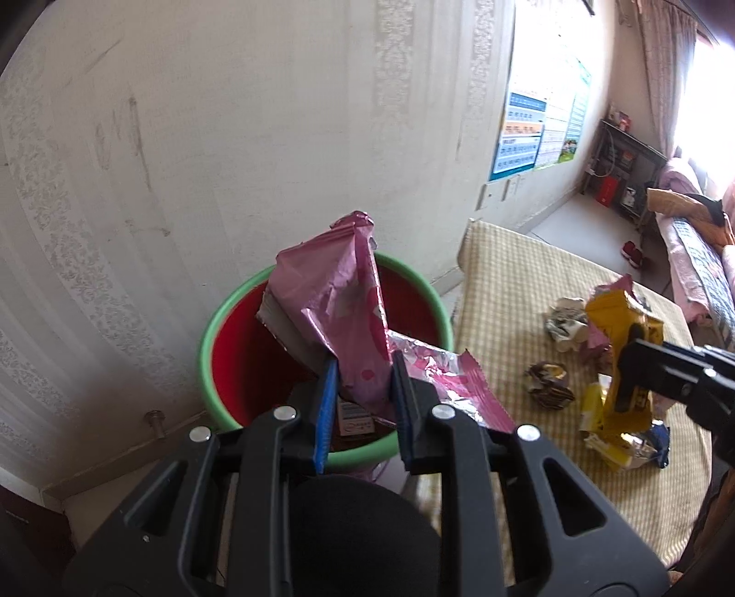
The point at (x=268, y=210) is at a depth of three hundred eighty-six millimetres.
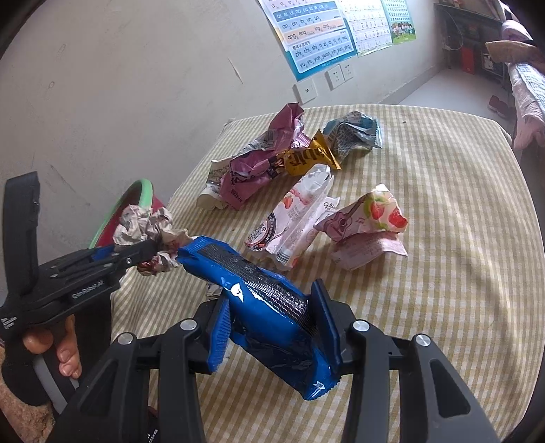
The point at (x=303, y=204) is at a depth of one hundred eighty-two millimetres.
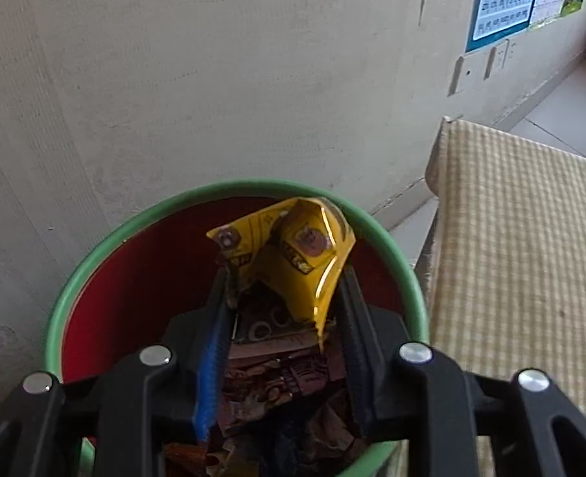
The point at (x=411, y=57) is at a depth of five hundred seventy-five millimetres.
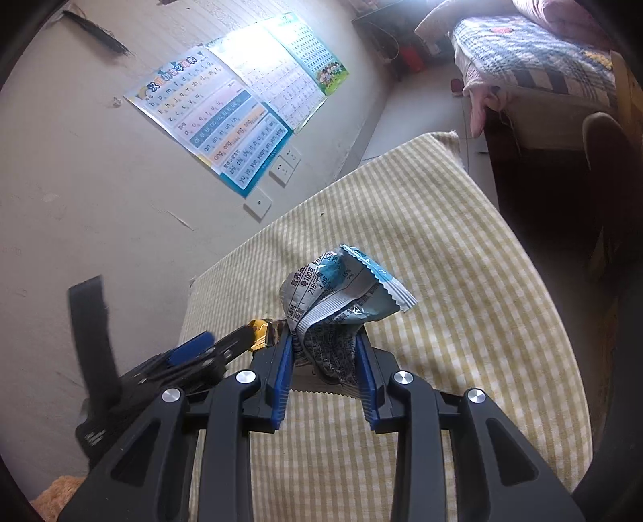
The point at (x=422, y=294) is at a depth of one hundred ninety-five millimetres.
